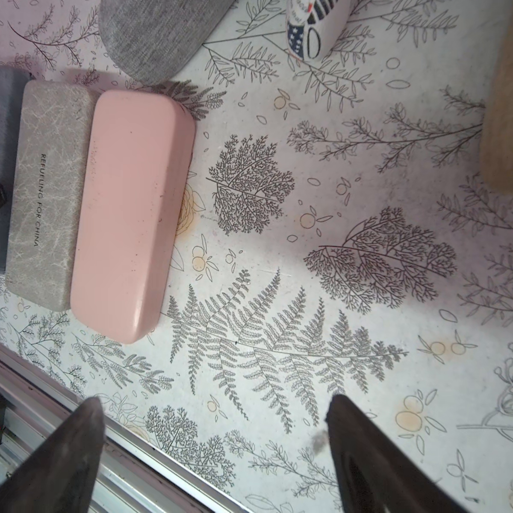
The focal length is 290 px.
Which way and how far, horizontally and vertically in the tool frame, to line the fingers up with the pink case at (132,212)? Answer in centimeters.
6.1 cm to the left, then 2.0 cm up
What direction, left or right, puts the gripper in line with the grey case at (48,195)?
left
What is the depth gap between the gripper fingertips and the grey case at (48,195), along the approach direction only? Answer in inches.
roughly 6.6 in
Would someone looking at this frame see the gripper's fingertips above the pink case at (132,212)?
no
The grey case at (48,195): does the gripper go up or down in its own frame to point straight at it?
up
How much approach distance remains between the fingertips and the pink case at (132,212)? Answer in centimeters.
roughly 13.4 cm
